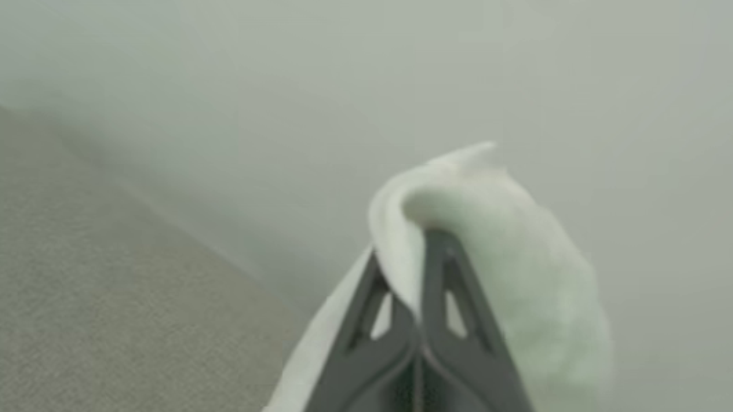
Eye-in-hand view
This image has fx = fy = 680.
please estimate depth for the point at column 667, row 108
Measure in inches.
It's about 18.6 in away.
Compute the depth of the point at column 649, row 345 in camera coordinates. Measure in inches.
Roughly 21.6 in from the viewpoint.
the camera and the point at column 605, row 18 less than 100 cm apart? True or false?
true
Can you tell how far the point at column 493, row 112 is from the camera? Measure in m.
Around 0.550 m.
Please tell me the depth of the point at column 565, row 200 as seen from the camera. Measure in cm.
Estimated at 54.2 cm.
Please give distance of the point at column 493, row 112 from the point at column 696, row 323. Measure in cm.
Just about 23.6 cm.
